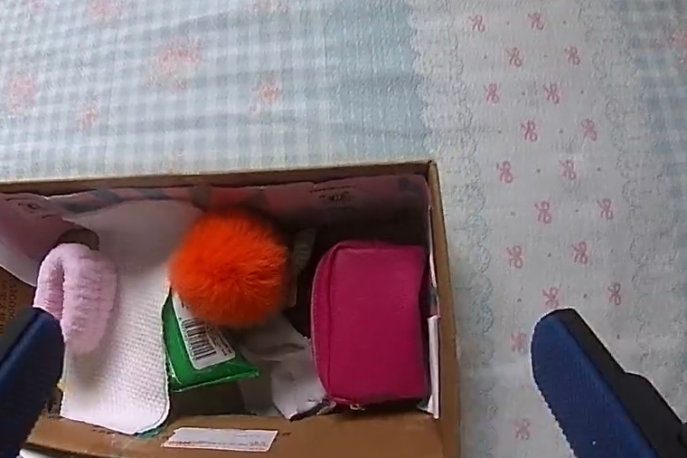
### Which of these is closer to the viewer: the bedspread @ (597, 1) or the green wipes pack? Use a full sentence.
The bedspread and the green wipes pack differ in depth, and the closer of them is the green wipes pack.

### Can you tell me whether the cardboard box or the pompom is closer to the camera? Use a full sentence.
Of the cardboard box and the pompom, the shallower in depth is the cardboard box.

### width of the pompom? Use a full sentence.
Width-wise, the pompom comes in at 71 millimeters.

